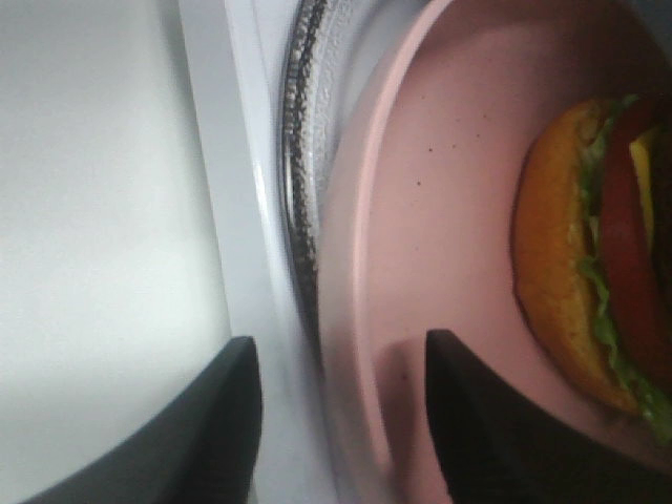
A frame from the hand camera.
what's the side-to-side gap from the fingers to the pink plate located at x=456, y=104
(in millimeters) About 40mm to the right.
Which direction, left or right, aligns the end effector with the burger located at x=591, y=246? I'm going with right.
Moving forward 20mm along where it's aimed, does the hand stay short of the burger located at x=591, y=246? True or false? true
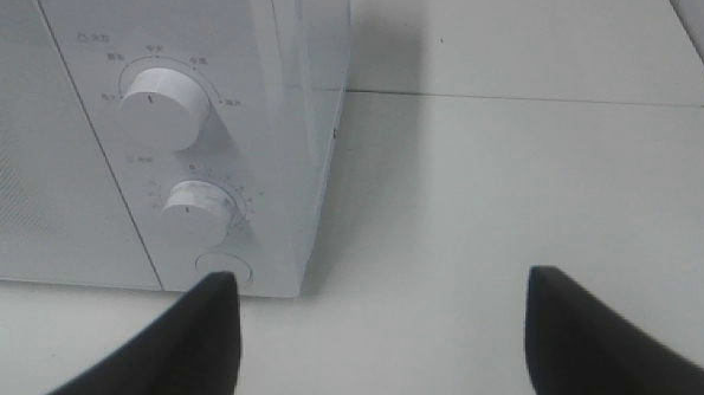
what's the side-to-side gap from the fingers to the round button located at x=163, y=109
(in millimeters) About 93mm to the left.
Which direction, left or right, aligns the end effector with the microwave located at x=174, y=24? I'm going with left.
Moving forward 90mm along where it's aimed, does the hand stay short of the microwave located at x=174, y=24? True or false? true
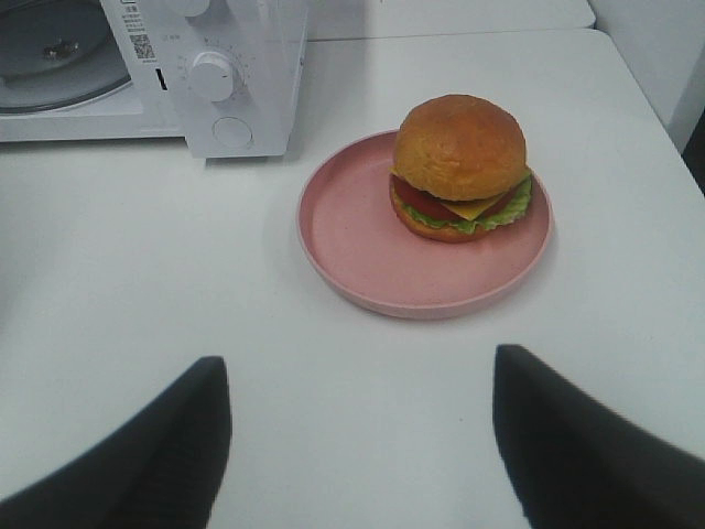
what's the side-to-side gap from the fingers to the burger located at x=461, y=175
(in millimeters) About 87mm to the right.
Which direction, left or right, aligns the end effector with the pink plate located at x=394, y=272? I'm going with right.
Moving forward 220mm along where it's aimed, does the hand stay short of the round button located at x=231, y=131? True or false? true
